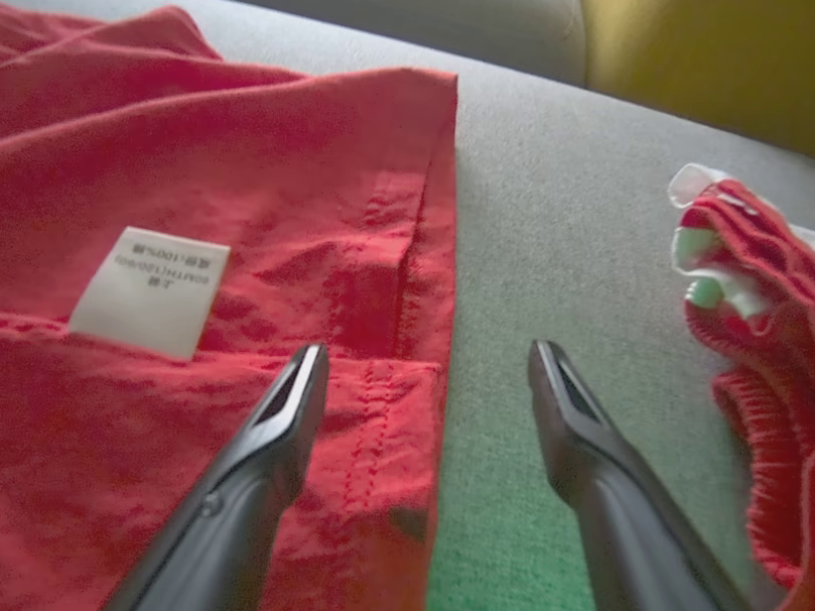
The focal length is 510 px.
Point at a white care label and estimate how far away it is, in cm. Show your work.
Location: (142, 307)
Endpoints: (94, 274), (210, 304)
Size in pixels = sqrt((210 - 94)**2 + (304 - 274)**2) = 120 px
True size ~ 2.9 cm
Depth = focal length * true size / size in pixels = 510 * 2.9 / 120 = 12.3 cm
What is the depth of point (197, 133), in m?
0.166
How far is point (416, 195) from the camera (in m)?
0.178
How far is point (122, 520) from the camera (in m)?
0.096
